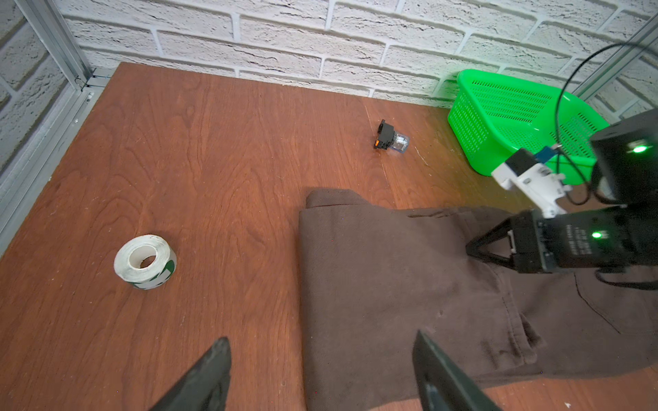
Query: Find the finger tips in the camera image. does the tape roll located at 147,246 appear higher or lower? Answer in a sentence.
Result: In the camera image, the tape roll located at 147,246 appears higher than the finger tips.
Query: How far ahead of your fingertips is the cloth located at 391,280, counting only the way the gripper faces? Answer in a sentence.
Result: In the gripper's forward direction, the gap from the tips to the cloth located at 391,280 measures 18.0 cm.
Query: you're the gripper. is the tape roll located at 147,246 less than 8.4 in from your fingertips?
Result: No
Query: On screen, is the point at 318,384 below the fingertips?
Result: Yes.
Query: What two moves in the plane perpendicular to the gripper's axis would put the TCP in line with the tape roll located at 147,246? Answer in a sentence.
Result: To line the gripper up with the tape roll located at 147,246 in its own frame, it should move 20.4 cm left and 6.6 cm down.
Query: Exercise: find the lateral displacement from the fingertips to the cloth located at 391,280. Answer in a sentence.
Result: Lining my fingers up with the cloth located at 391,280 takes a sideways move of 9.6 cm right.
